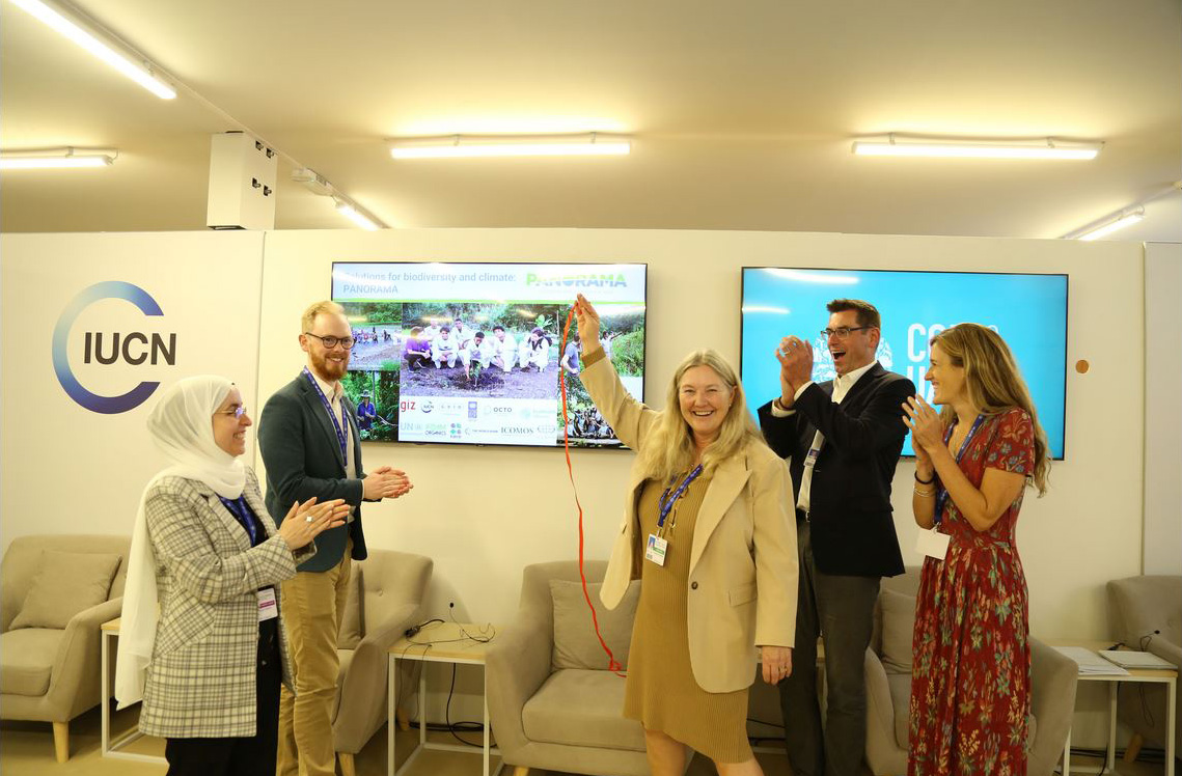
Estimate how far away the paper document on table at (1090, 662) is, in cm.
328.3
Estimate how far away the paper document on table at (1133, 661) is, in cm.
332.4
